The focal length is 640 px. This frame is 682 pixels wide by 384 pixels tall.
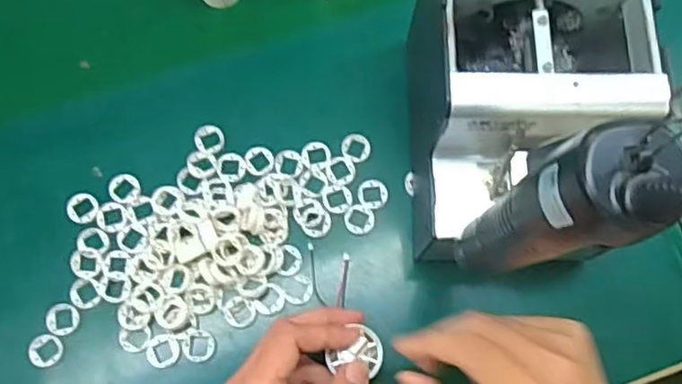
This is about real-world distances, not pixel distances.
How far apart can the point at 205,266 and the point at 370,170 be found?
0.460 feet

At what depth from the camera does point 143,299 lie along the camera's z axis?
451 mm

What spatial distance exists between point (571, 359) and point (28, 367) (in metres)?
0.35

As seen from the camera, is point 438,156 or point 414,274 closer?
point 438,156

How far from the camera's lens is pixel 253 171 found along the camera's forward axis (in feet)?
1.59

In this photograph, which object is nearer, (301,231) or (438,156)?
(438,156)

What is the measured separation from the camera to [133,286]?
0.45 meters

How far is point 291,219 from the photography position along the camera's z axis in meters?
0.47

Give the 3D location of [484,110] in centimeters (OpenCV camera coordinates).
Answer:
(7.9, -4.5, 35.6)

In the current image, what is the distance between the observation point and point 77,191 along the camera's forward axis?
47.3 cm

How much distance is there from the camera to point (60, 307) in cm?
44.9

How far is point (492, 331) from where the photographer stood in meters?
0.36

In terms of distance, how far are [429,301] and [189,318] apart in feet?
0.57

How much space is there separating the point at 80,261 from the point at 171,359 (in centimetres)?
9.7

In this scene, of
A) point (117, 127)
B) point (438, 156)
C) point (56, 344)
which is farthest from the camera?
point (117, 127)

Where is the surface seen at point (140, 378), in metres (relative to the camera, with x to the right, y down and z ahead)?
(-0.137, 0.127, 0.439)

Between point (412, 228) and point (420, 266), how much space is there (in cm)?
2.9

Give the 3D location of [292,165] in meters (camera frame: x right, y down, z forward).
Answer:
(-0.036, -0.020, 0.487)

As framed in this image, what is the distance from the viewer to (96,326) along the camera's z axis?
1.486 feet

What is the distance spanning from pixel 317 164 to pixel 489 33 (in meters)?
0.16

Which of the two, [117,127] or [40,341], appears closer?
[40,341]

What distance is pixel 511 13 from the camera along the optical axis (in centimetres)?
42.9

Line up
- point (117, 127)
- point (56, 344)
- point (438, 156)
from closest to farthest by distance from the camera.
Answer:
point (438, 156) < point (56, 344) < point (117, 127)
